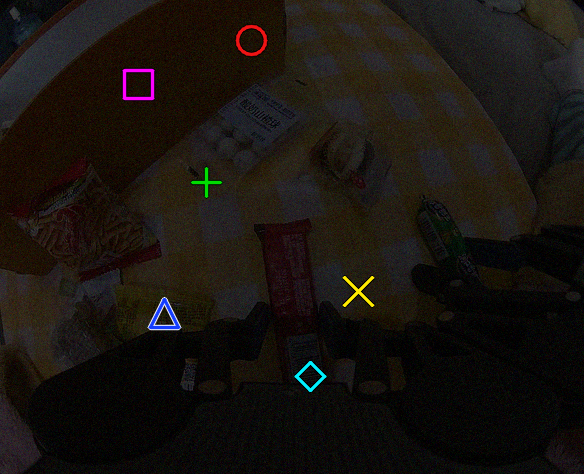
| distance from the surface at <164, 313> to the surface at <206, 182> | 94mm |
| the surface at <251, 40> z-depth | 153mm |
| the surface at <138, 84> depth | 122mm |
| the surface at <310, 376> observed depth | 138mm |
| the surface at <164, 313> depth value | 150mm |
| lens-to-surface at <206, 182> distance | 182mm |
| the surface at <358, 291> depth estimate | 166mm |
